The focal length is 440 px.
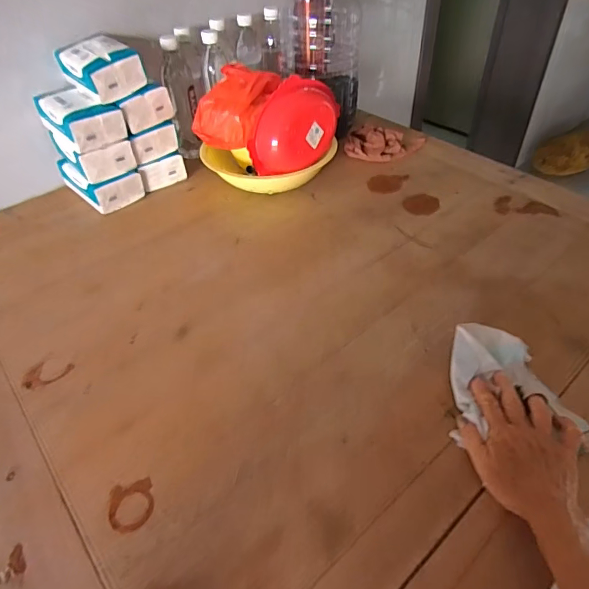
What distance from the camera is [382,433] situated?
1.529ft

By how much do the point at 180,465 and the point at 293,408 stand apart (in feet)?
0.435

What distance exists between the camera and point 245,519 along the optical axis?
15.98 inches

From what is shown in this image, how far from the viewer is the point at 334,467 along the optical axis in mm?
440

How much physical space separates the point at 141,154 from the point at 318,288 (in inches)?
16.87

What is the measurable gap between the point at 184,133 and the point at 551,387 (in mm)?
772

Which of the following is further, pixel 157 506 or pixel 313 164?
pixel 313 164

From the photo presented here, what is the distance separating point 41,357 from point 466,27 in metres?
2.395

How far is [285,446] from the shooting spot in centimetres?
45.6

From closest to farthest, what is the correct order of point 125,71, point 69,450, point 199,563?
point 199,563 → point 69,450 → point 125,71

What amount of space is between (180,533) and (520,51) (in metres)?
2.382

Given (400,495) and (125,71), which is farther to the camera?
(125,71)

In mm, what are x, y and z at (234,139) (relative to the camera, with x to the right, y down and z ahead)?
(-101, -262, 740)

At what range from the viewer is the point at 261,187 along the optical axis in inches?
31.51

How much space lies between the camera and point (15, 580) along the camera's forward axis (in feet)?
1.249

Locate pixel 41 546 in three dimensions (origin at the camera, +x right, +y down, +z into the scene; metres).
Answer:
(-0.231, 0.230, 0.398)

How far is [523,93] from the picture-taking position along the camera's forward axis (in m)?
2.083

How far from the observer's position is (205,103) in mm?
759

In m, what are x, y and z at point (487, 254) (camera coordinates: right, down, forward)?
(0.296, -0.061, 0.667)

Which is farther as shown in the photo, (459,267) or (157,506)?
(459,267)

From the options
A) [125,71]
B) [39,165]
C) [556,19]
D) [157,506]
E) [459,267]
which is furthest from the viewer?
[556,19]

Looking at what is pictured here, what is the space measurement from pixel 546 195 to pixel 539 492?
584 mm

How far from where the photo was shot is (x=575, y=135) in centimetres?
210.6
